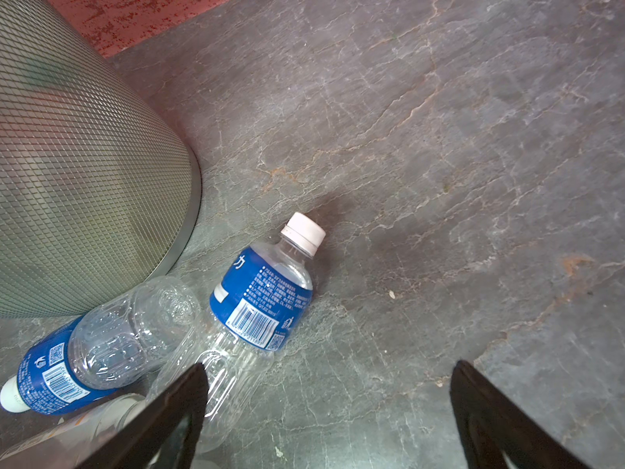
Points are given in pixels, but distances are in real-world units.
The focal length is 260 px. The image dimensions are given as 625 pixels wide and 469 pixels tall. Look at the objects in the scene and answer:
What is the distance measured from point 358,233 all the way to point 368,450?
0.150 meters

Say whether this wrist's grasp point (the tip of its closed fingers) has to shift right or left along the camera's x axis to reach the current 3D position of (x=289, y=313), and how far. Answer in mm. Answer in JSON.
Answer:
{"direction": "left", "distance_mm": 19}

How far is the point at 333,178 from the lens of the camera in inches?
10.03

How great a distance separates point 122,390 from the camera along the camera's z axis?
0.249 m

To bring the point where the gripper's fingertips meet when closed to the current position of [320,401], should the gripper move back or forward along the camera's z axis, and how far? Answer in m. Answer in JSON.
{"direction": "forward", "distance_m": 0.108}

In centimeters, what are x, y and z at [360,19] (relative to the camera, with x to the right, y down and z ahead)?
(5.7, -23.8, 30.3)

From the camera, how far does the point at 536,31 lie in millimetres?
236

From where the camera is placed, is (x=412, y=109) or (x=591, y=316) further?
(x=412, y=109)

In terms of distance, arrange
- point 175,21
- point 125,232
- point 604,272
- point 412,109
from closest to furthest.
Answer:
point 604,272, point 125,232, point 412,109, point 175,21

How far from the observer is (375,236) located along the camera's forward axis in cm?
22.7

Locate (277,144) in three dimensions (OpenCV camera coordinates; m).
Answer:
(-0.036, -0.091, 0.285)

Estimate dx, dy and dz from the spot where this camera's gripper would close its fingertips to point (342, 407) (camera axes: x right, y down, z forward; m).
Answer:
(0.019, 0.072, 0.103)

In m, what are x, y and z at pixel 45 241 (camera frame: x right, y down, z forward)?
(-0.181, 0.004, 0.189)

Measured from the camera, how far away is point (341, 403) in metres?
0.199

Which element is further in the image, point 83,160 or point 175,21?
point 175,21

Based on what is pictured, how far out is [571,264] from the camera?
18.0 cm

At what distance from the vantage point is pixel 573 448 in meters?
0.155

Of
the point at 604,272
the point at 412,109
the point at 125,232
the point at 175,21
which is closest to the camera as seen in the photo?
the point at 604,272

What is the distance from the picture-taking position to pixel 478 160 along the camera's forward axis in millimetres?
219

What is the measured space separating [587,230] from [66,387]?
0.395 metres

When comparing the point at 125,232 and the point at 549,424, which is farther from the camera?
the point at 125,232

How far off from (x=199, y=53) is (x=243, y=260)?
328 mm

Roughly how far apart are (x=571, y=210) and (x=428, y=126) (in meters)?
0.128

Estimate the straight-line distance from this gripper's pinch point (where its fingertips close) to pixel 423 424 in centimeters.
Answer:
13.4

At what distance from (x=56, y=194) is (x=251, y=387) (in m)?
0.189

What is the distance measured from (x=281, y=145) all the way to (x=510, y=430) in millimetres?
271

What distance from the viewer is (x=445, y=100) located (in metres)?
0.244
